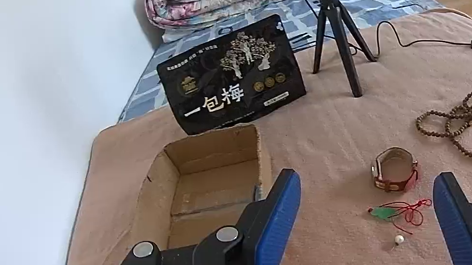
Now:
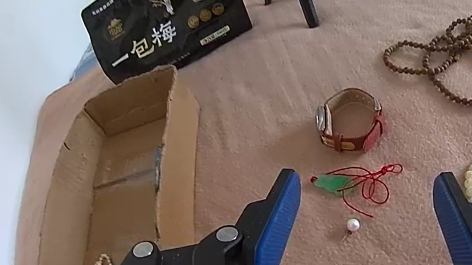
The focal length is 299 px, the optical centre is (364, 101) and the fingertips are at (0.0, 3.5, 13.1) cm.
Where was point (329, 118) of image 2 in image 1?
[380, 168]
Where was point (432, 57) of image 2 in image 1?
[452, 123]
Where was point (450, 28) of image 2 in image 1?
[466, 99]
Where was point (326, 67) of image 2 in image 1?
[373, 131]
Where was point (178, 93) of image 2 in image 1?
[261, 146]
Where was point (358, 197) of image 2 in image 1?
[402, 221]
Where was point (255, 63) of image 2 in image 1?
[314, 125]
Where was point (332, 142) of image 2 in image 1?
[383, 185]
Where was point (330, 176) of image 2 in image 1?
[381, 208]
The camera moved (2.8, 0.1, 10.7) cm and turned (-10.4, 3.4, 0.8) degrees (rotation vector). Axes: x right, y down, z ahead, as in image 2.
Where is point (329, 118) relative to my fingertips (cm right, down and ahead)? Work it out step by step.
Same point in image 1: (380, 168)
Lens distortion: small
Without the rotation = (380, 168) rotated by (10.4, -3.4, -0.8) degrees = (363, 112)
Disparity in x = 363 − 329 = 34 px
Pixels from centre = 363 − 364 = -1 px
Depth = (focal length × move right − pixels from centre × move ahead) ÷ disparity = (299 × 2.8 − (-1) × 10.7) ÷ 34 = (837.2 − (-10.7)) ÷ 34 = 847.9 ÷ 34 = 24.9 cm
Right of the camera = (x − centre x) × depth ÷ focal length = (329 − 364) × 24.9 ÷ 299 = -2.9 cm
Down from the camera = (y − centre y) × depth ÷ focal length = (118 − 101) × 24.9 ÷ 299 = 1.4 cm
Offset = (right, down, depth) − fingertips = (-2.9, 1.4, 24.9) − (0.0, 3.5, 13.1) = (-2.9, -2.1, 11.8) cm
Between the fingers? no
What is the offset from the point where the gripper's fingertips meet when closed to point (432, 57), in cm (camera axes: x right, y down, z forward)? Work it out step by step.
Same point in image 1: (452, 123)
Lens distortion: too large to triangulate
Depth by eye ≈ 31.3 cm
Right of the camera ≈ 7.4 cm
Down from the camera ≈ -4.8 cm
Offset = (right, down, depth) − fingertips = (7.4, -4.8, 31.3) − (0.0, 3.5, 13.1) = (7.4, -8.3, 18.2) cm
Between the fingers? no
